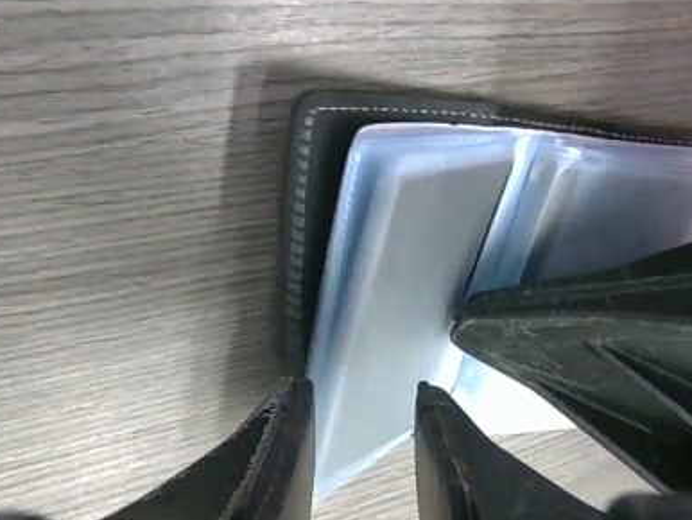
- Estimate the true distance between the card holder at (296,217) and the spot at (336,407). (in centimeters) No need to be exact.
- 5 centimeters
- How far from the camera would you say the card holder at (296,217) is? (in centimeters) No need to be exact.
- 16 centimeters
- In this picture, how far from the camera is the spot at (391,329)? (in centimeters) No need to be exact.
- 18 centimeters
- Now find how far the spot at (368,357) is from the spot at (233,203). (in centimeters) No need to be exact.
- 5 centimeters
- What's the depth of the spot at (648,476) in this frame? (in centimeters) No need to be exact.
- 18 centimeters
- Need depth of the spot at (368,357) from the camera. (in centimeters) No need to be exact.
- 18 centimeters
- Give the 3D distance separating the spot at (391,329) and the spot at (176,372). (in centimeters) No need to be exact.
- 5 centimeters
